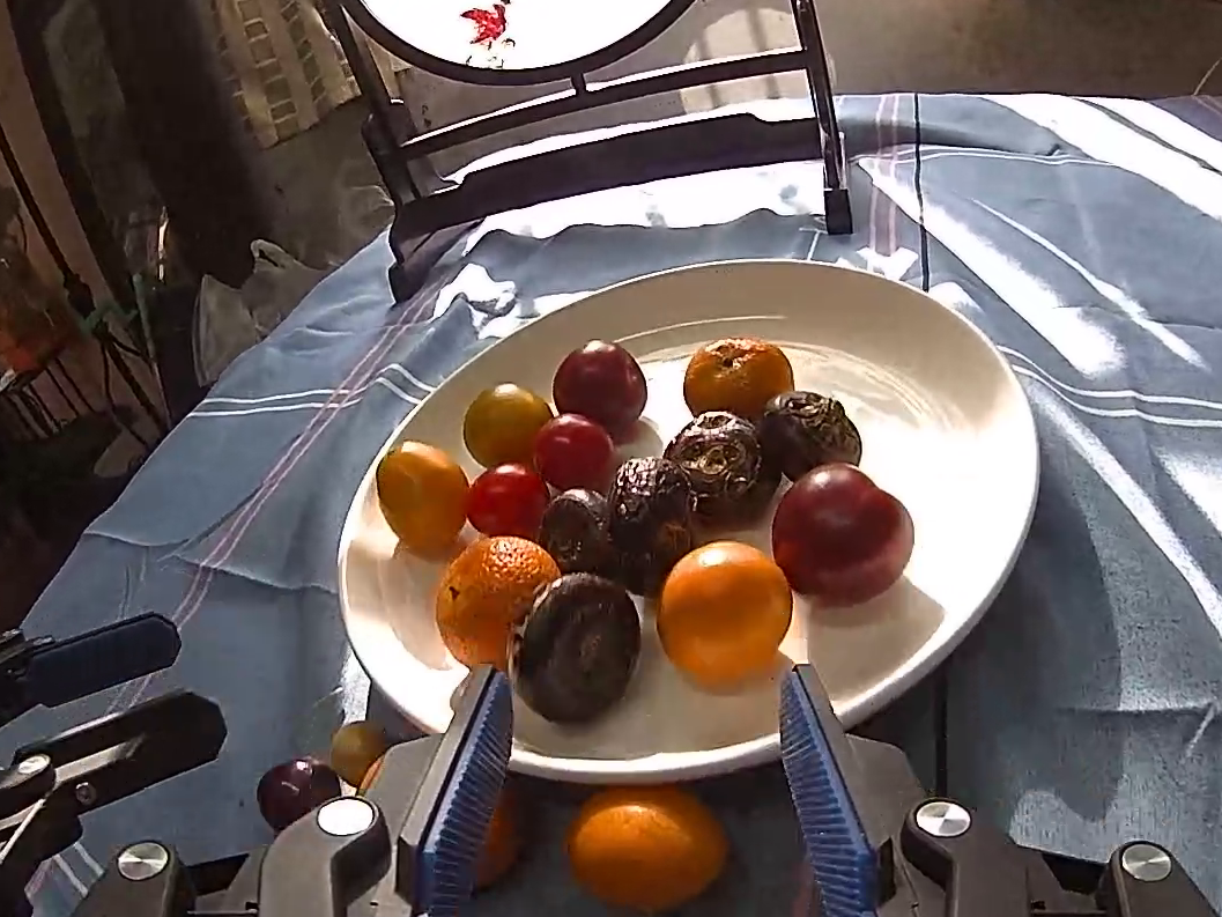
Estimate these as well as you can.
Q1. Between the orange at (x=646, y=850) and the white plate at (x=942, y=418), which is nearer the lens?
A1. The orange.

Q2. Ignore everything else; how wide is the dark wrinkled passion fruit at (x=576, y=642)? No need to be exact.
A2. 3 centimeters.

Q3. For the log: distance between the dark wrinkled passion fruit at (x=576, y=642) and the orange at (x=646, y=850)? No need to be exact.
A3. 6 centimeters.

